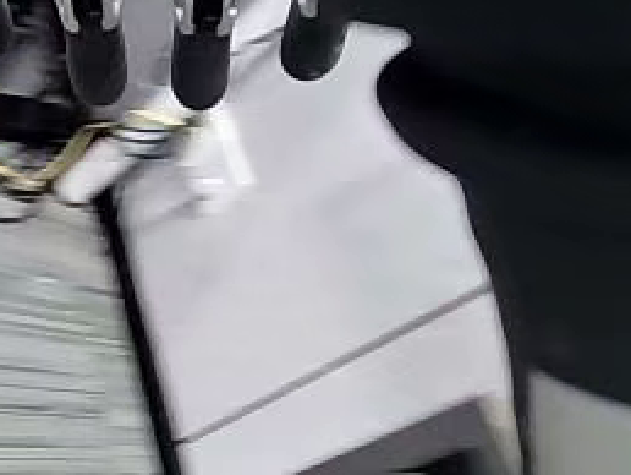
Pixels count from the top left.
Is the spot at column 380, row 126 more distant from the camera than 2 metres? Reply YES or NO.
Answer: NO
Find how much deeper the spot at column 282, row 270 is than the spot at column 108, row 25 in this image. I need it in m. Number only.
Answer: 0.770
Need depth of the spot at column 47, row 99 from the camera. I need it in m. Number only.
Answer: 0.991
